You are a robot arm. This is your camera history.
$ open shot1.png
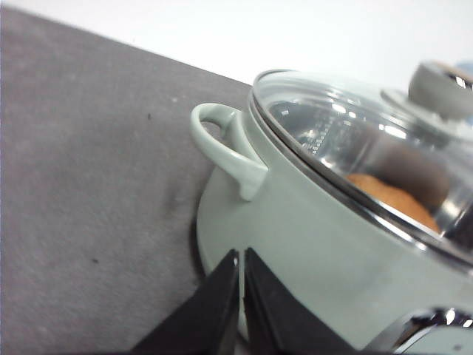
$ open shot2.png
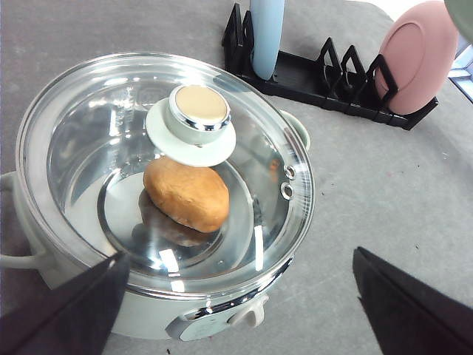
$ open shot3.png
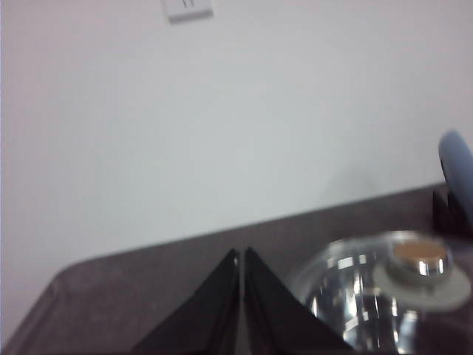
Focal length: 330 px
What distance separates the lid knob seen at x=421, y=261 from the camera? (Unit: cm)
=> 26.1 centimetres, roughly.
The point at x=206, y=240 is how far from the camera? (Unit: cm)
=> The camera is 79.1 centimetres from the point at x=206, y=240.
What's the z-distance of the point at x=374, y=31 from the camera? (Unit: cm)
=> Somewhere near 72.7 centimetres.
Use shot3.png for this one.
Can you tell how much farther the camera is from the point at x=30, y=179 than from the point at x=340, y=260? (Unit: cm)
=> The point at x=30, y=179 is farther by 34.6 centimetres.
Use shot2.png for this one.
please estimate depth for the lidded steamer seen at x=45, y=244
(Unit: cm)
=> 22.0 centimetres, roughly.
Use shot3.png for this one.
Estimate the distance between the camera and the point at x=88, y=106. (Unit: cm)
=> Its depth is about 70.3 centimetres.
